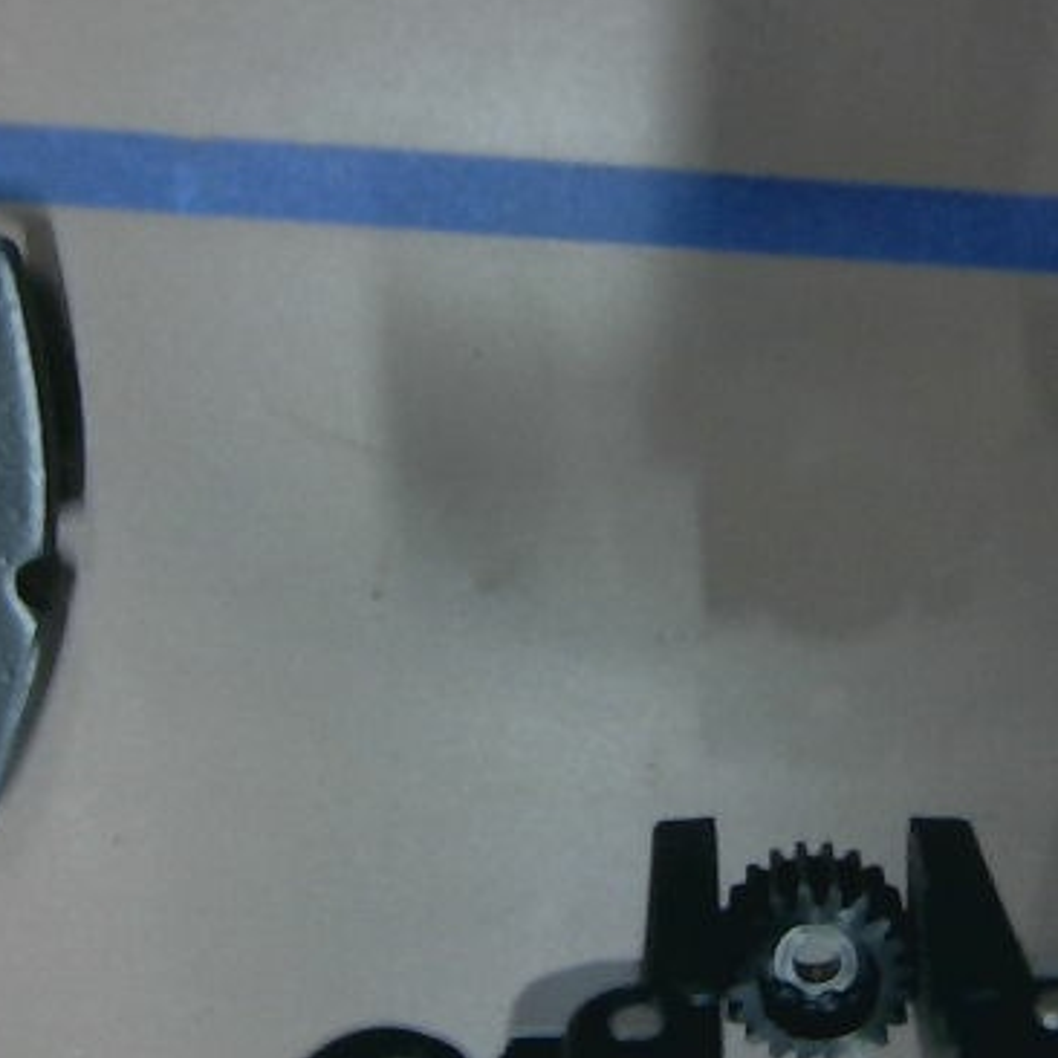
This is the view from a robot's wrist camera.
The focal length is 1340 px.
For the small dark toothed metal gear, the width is 1.8 centimetres.
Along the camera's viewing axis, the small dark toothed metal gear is 14.3 centimetres out.
